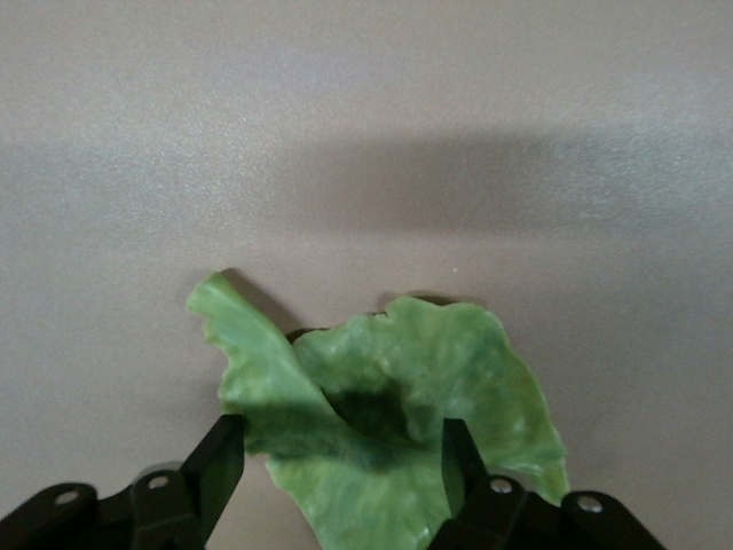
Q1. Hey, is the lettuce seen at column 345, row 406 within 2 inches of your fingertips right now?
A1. Yes.

